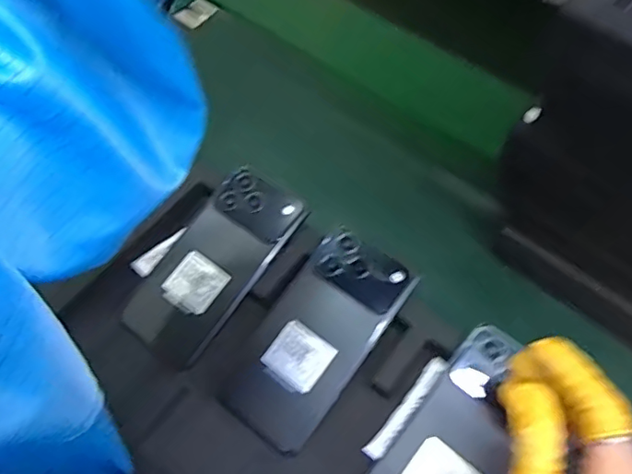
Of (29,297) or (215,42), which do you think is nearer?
(29,297)

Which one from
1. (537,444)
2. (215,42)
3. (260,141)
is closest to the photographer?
(537,444)

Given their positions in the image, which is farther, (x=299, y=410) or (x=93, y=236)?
(x=299, y=410)

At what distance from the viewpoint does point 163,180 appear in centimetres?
20.9

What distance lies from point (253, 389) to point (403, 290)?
0.13 m

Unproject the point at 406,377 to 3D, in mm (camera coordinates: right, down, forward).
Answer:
(67, 104, 394)

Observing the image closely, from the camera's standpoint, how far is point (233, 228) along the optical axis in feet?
1.40

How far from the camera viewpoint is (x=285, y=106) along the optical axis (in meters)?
0.72

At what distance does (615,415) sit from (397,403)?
0.17 metres

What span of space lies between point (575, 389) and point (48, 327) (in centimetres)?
23.2

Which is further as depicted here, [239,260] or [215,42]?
[215,42]

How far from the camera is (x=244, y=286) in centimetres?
41.0

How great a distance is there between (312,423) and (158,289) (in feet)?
0.51

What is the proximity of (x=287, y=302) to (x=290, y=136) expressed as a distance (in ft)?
1.30

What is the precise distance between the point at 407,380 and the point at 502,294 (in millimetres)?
111

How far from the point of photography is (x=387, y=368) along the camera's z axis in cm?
37.9

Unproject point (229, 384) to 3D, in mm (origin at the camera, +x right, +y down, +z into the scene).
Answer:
(-62, 106, 384)

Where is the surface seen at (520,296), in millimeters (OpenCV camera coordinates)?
(165, 48, 430)

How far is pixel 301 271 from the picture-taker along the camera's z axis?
0.41 m

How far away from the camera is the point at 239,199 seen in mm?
430

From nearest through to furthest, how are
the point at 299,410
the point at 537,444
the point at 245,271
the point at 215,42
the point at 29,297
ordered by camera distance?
the point at 29,297 → the point at 537,444 → the point at 299,410 → the point at 245,271 → the point at 215,42

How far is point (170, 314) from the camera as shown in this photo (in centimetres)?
40.9

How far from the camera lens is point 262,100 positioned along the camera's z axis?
2.339ft
